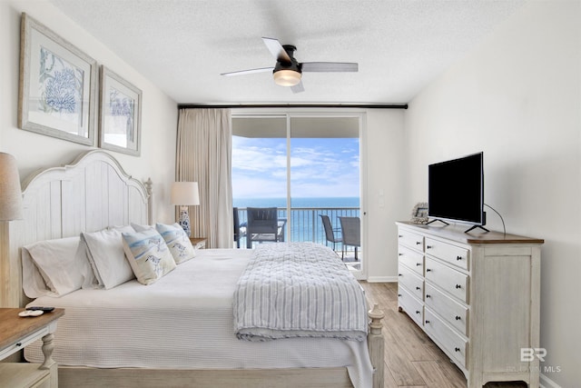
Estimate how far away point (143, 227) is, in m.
2.78
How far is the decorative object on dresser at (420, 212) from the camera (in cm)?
370.9
